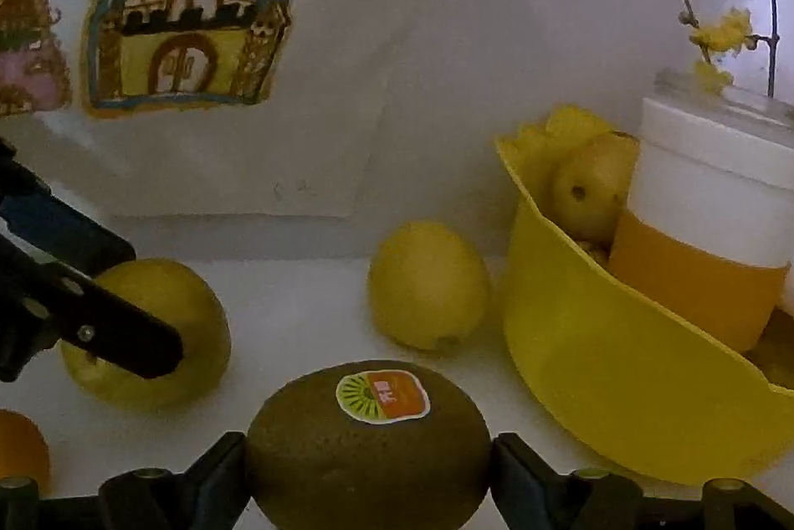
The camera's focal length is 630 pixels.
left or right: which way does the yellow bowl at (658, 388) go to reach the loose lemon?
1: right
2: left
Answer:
2: left
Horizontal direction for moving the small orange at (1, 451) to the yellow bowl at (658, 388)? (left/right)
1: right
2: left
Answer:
1: right
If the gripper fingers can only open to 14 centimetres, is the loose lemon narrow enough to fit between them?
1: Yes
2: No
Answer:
1: Yes
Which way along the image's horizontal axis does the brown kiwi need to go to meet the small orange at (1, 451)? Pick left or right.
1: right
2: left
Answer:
2: left
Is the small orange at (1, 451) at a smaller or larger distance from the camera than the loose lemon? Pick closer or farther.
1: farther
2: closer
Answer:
2: closer
